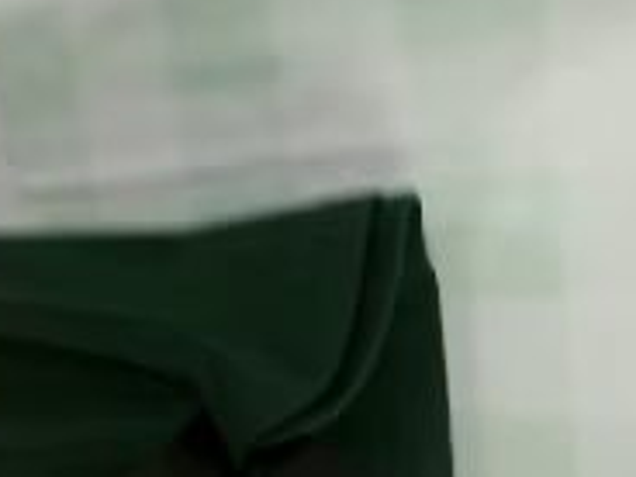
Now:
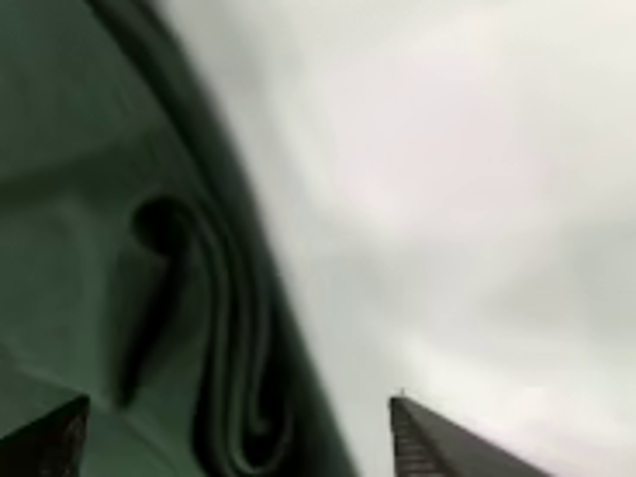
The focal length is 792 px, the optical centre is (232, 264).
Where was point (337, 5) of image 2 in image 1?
[549, 237]
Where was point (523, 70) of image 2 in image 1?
out of view
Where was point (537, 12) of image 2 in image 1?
out of view
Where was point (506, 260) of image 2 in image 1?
out of view
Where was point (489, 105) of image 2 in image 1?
out of view
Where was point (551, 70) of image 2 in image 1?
out of view
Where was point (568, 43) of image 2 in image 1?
out of view
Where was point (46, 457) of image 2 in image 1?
on the gripper
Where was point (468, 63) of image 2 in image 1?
out of view
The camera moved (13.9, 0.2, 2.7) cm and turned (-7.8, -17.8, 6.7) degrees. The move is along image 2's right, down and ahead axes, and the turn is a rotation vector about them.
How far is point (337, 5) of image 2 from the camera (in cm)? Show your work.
Match in image 1: (549, 237)
Lens distortion: small
With the camera's turn undone = (549, 237) rotated by (7.8, 17.8, -6.7) degrees = (884, 48)
Disparity in x = 884 - 337 = 547 px
Pixels from centre = 884 - 232 = 652 px
Depth = (focal length · move right - pixels from centre · move ahead) / disparity = (792 · 13.9 - 652 · 2.7) / 547 = (11008.8 - 1760.4) / 547 = 9248.4 / 547 = 16.9 cm
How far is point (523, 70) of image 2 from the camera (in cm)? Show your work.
Match in image 1: out of view, so can't triangulate
Depth ≈ 14.9 cm
